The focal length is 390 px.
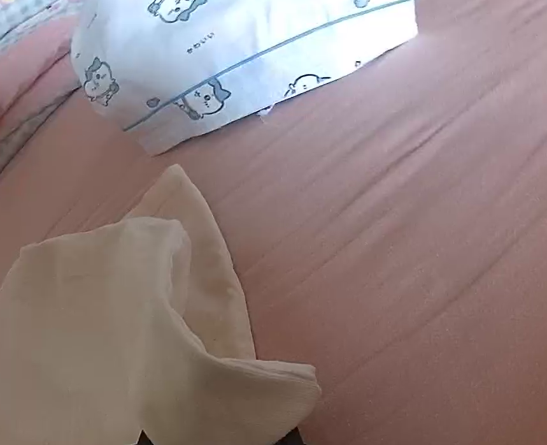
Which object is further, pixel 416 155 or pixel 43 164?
pixel 43 164

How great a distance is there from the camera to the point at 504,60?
0.233 meters

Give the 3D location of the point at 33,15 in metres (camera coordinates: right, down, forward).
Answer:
(-0.430, -0.433, 0.585)

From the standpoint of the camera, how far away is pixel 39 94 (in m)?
0.645

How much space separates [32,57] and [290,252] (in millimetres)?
673

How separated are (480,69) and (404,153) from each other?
0.322 ft

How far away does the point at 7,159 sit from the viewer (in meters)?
0.703

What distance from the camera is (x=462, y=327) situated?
0.160 meters

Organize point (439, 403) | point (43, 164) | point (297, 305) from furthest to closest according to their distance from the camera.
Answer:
point (43, 164)
point (297, 305)
point (439, 403)

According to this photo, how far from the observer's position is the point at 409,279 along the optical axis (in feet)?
0.608

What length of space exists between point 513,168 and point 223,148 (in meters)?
0.214

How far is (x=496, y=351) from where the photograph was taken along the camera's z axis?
14.6 centimetres

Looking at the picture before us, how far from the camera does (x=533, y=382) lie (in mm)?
131

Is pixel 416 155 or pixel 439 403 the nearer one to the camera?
pixel 439 403

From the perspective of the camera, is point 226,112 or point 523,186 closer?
point 523,186

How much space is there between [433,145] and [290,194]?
0.097 meters

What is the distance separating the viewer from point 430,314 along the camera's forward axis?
6.73 inches

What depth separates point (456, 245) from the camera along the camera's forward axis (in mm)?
184

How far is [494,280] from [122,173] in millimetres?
351

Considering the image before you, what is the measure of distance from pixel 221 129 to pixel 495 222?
9.11 inches

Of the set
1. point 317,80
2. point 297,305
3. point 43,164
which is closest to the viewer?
point 297,305

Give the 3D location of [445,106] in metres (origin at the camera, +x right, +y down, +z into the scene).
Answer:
(0.113, -0.081, 0.237)

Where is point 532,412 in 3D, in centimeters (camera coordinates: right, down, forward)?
(11.1, 6.9, 12.4)
